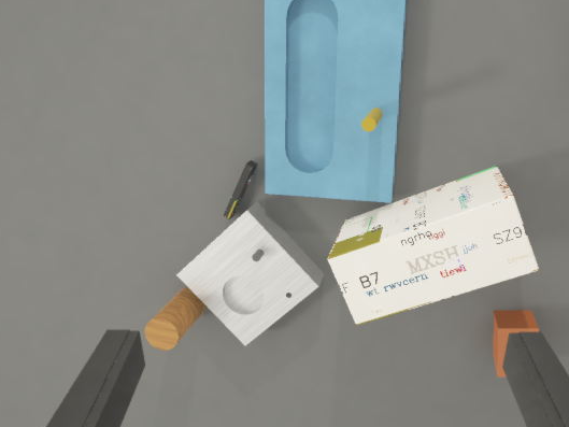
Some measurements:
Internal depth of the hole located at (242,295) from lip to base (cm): 0.7
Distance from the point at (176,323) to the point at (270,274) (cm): 8.8
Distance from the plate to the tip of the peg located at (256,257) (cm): 1.1
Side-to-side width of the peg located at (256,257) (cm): 0.7
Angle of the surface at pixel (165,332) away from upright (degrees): 90
